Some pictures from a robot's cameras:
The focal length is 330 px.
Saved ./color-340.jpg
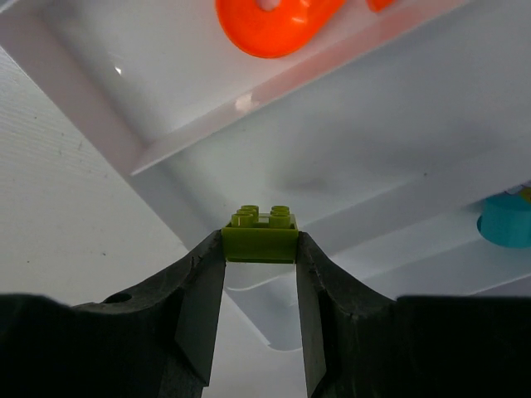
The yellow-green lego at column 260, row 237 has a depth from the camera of 13.8 cm.
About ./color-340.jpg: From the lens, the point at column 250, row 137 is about 19.0 cm away.
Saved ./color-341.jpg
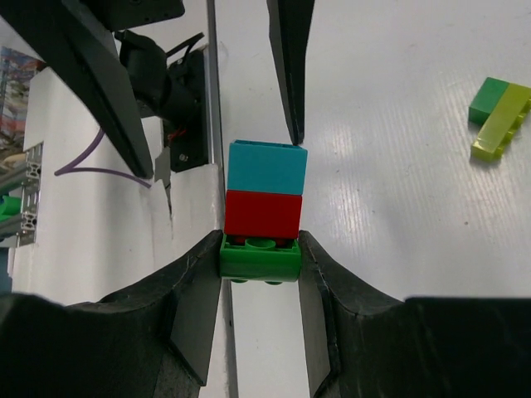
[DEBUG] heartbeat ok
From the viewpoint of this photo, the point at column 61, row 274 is 63.7 cm away.
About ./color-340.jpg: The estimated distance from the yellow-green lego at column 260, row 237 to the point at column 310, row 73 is 7.9 cm.
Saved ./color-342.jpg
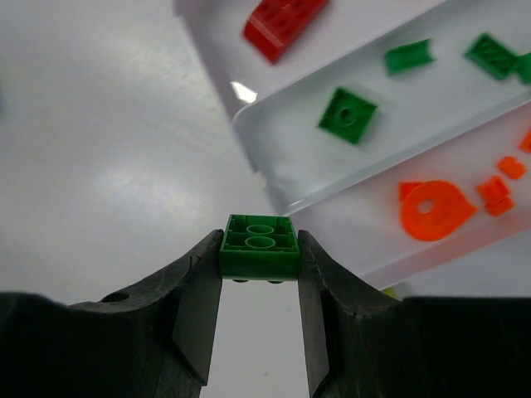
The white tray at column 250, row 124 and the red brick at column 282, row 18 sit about 7.8 cm from each other.
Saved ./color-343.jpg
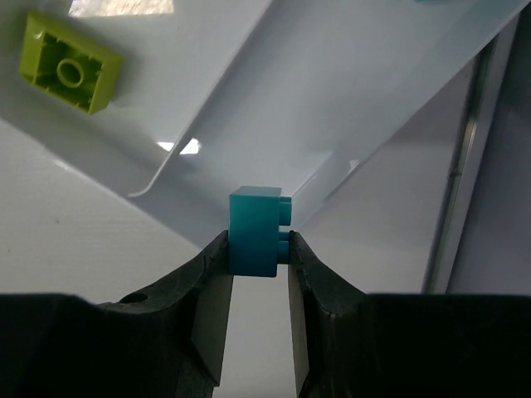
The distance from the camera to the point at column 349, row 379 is 4.1 cm.
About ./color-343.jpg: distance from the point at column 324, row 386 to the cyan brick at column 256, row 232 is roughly 7.1 cm
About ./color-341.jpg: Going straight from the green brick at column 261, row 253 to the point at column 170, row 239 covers 40.7 cm.
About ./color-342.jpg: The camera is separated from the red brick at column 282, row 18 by 22.3 cm.
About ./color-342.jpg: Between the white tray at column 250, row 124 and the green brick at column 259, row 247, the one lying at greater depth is the white tray.
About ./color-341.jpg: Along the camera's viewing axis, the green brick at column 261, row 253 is 12.6 cm out.
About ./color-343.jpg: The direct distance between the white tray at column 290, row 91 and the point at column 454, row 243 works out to 16.6 cm.
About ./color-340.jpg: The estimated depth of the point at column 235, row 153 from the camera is 19.5 cm.
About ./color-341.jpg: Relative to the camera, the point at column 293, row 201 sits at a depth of 13.2 cm.
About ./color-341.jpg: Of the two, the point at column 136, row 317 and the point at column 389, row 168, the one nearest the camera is the point at column 136, row 317.
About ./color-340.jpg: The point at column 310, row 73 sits 15.2 cm from the camera.
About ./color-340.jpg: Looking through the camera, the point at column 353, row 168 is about 20.6 cm away.
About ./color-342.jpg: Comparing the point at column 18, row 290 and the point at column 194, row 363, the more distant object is the point at column 18, row 290.
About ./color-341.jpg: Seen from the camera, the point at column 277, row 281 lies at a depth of 13.0 cm.
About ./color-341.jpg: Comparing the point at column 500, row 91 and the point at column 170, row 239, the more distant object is the point at column 170, row 239.
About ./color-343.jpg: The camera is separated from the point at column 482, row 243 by 22.9 cm.
